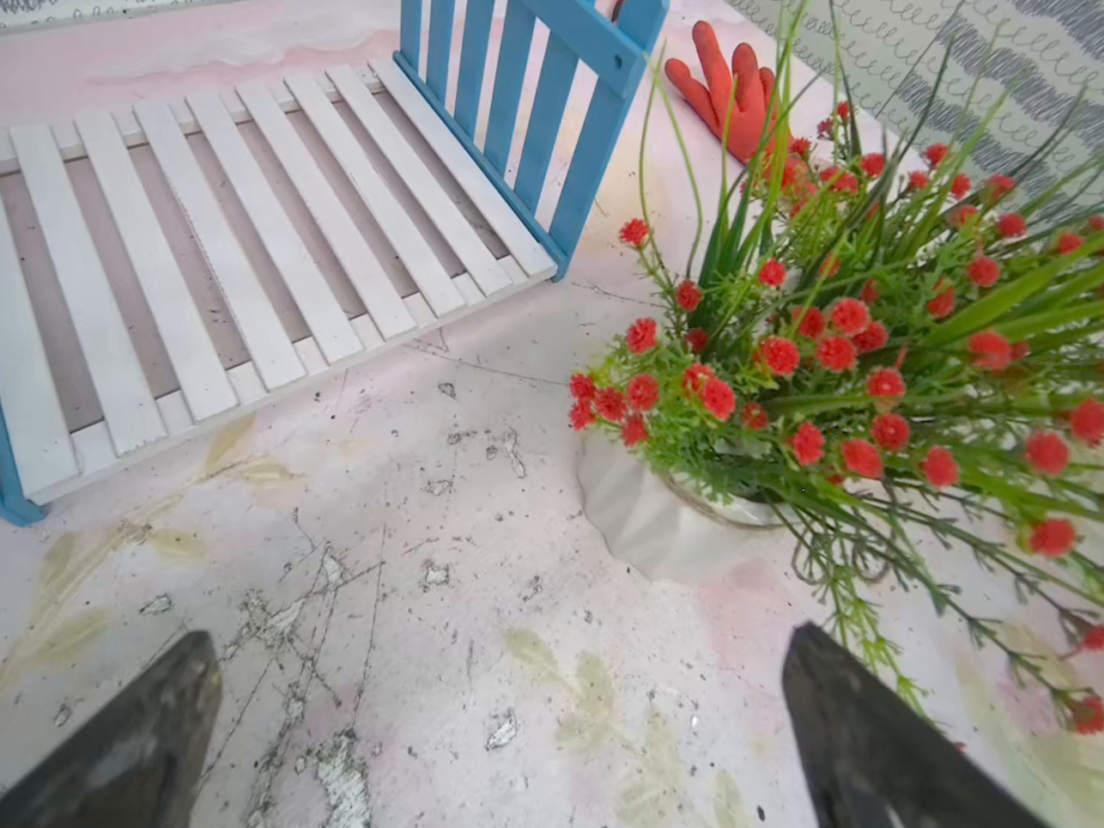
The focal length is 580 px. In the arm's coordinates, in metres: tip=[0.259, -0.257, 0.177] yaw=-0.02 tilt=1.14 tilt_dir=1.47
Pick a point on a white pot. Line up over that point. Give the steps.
White pot: pixel (676, 536)
Where the gripper would land: (428, 753)
Gap right in the image ~ 0.091 m
Gap up in the image ~ 0.066 m
Image right, in the arm's axes = (cos(yaw), sin(yaw)) = (cos(-0.02), sin(-0.02)) = (1.000, -0.020)
Image up, in the arm's axes = (-sin(yaw), cos(yaw)) = (0.020, 1.000)
Move = gap right * image right + gap up * image up = 0.091 * (1.000, -0.020) + 0.066 * (0.020, 1.000) = (0.092, 0.064) m
New position = tip + move = (0.259, -0.257) + (0.092, 0.064) = (0.351, -0.193) m
Distance to move = sqrt(0.092**2 + 0.064**2) = 0.112 m
Lined up already (within 0.02 m)? 0.112 >= 0.02, so no
